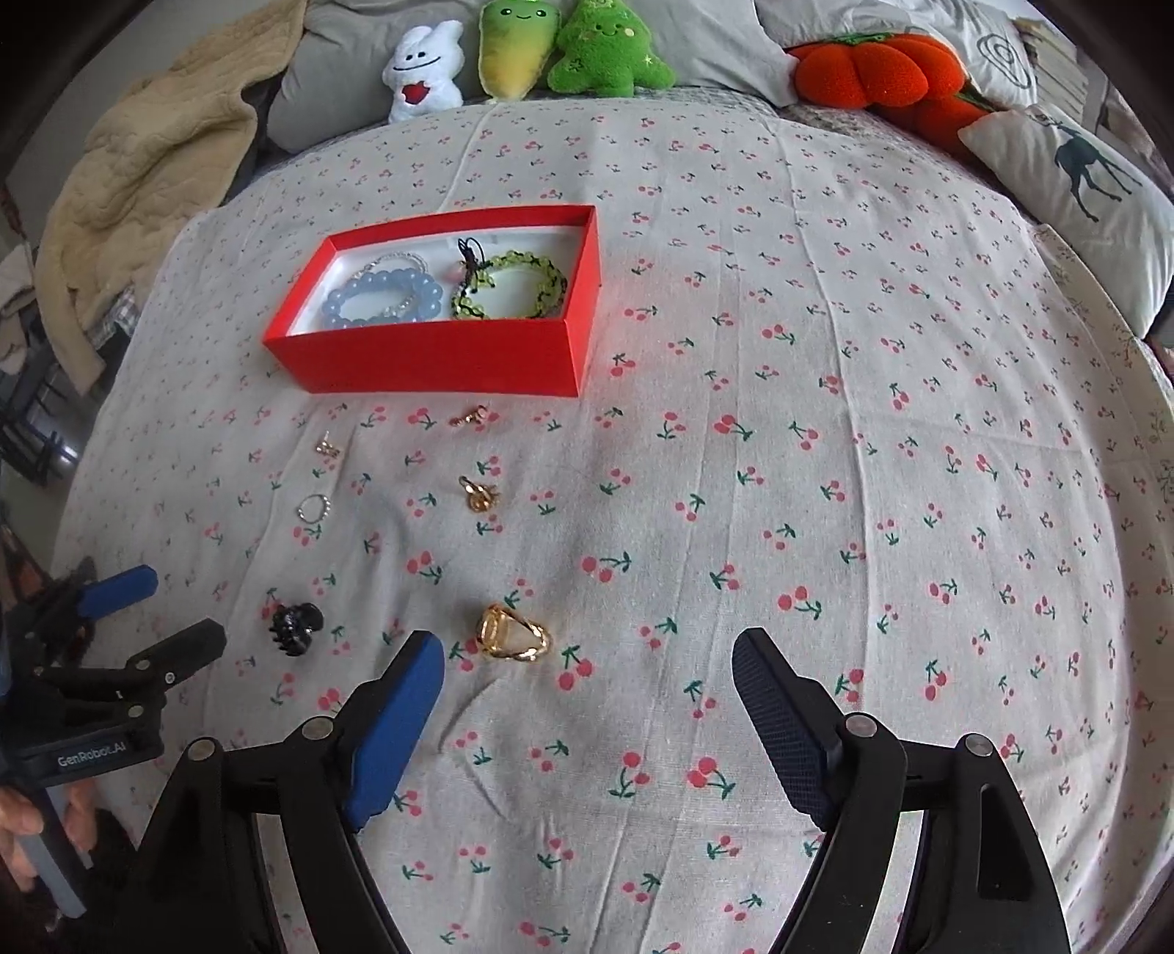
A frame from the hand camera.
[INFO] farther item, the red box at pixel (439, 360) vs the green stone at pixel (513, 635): The red box
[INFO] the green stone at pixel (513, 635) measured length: 2.6 cm
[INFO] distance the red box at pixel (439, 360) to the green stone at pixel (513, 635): 13.4 cm
